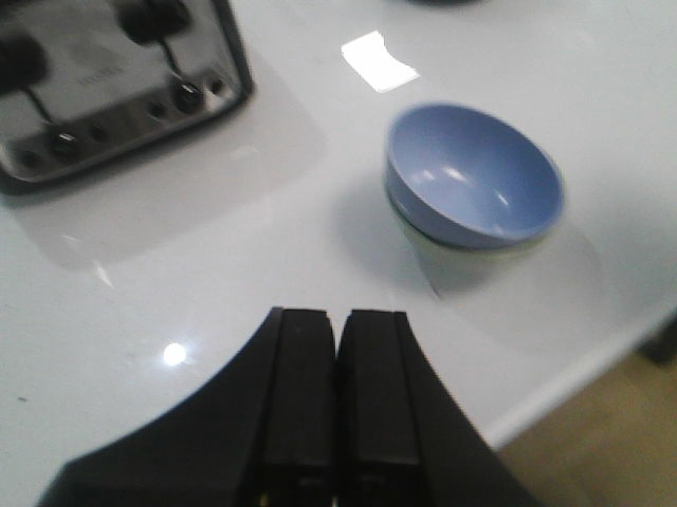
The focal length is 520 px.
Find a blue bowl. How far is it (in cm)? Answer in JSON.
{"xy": [469, 180], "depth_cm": 43.9}
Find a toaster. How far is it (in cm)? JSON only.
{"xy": [104, 78], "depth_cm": 43.9}
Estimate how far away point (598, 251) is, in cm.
41.7
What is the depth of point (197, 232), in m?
0.452
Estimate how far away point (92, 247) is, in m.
0.449
